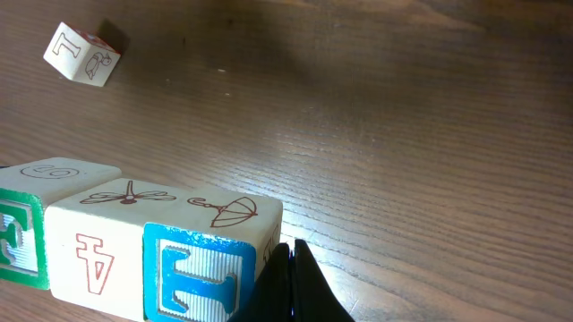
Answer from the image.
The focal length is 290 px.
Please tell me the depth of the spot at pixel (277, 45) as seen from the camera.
It's about 200 mm away.
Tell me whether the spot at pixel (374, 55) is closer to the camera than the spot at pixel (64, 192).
No
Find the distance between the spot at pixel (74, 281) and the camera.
Roughly 81 mm from the viewpoint.
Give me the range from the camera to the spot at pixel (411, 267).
Somewhere near 191 mm.
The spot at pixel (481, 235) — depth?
181 mm.
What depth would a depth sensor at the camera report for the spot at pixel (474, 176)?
Around 179 mm.
